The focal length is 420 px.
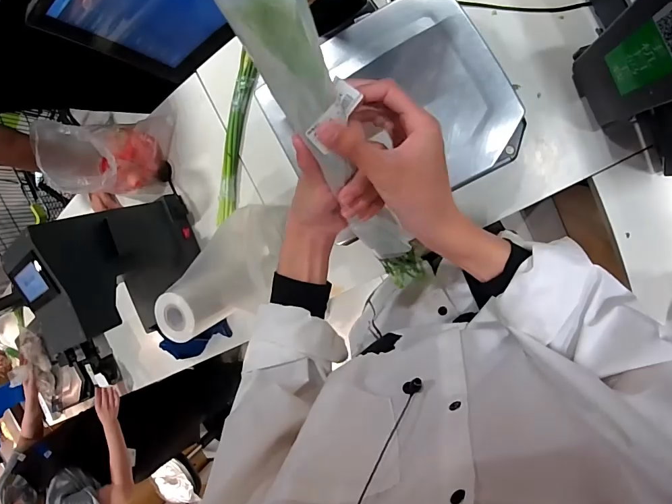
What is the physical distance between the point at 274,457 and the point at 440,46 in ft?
1.87

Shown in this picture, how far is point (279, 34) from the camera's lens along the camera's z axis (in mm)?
232

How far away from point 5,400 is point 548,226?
7.102 ft

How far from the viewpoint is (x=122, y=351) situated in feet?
3.49

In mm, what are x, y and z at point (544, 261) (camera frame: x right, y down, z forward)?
(175, 7, 317)

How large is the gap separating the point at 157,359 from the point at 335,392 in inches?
31.54

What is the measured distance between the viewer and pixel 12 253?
1.858 feet

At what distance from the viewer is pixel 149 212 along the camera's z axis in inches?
31.93

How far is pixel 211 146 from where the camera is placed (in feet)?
2.79

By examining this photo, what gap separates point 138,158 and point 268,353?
63.8 cm

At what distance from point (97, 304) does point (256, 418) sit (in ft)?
1.41

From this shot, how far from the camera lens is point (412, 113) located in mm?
307

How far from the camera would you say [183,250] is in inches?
35.10

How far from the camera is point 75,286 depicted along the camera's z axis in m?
0.60

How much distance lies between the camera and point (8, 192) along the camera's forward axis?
1.44 metres

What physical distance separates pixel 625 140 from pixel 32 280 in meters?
1.06

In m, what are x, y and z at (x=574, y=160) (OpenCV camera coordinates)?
(0.427, -0.168, 0.644)

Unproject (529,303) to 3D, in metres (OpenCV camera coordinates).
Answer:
(0.167, 0.043, 0.329)

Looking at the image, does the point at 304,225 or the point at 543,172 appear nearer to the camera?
the point at 304,225
